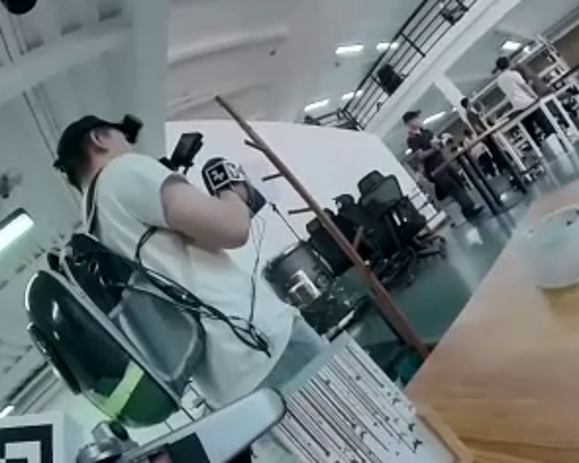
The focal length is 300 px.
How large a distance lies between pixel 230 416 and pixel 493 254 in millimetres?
2214

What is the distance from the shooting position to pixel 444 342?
0.36m

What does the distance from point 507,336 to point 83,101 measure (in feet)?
8.45

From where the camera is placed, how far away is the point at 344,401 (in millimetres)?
184

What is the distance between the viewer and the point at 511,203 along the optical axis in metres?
2.64

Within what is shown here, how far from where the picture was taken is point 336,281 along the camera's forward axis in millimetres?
1436

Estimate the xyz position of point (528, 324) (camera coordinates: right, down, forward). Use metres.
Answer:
(0.265, 0.085, 0.258)

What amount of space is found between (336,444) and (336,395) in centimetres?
3.6

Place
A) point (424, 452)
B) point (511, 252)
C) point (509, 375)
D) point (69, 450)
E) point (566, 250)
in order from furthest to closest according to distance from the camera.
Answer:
point (511, 252)
point (566, 250)
point (509, 375)
point (424, 452)
point (69, 450)

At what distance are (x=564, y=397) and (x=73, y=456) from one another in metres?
0.33

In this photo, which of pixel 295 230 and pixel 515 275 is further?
pixel 295 230

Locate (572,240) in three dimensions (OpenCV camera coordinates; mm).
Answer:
(314, -16, 261)

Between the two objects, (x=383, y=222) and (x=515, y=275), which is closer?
(x=515, y=275)

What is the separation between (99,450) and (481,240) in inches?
108.34

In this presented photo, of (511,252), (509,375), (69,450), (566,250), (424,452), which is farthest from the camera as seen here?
(511,252)

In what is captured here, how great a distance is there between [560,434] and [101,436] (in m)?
0.32

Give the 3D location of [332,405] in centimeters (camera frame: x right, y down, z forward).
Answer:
(3.0, 12.1, 18.2)

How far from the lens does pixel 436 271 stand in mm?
2381

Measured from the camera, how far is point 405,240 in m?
2.94

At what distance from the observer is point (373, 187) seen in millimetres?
3052

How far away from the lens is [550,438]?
0.400 ft

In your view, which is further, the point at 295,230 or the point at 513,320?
the point at 295,230

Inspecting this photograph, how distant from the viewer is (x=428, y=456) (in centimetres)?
16.0
